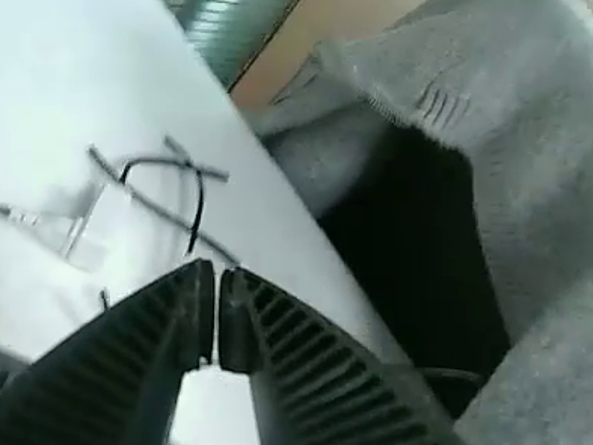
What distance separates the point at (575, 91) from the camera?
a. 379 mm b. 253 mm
a
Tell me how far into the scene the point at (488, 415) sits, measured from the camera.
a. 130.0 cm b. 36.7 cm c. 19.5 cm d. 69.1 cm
b
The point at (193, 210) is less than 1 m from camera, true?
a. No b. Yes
b
